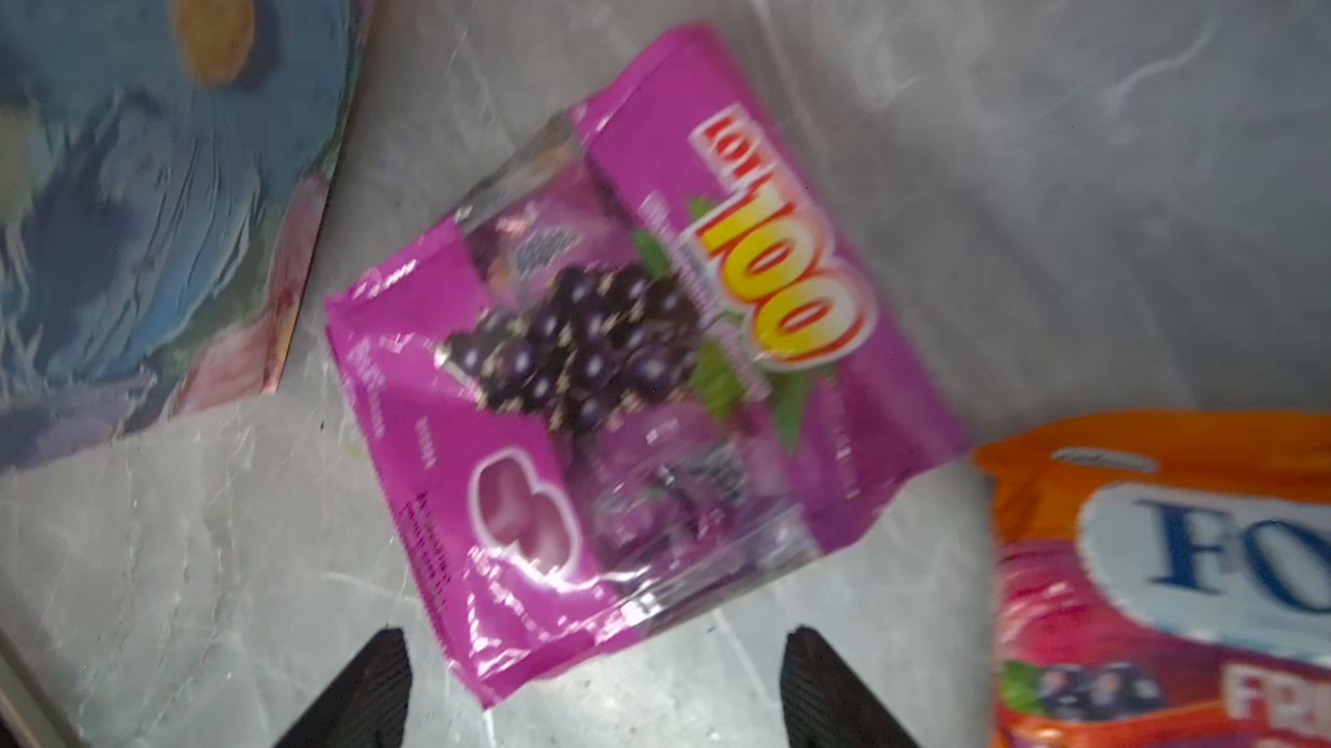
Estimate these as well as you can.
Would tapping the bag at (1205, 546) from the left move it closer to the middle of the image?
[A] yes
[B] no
[B] no
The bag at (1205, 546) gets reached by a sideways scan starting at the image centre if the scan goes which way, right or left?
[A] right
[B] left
[A] right
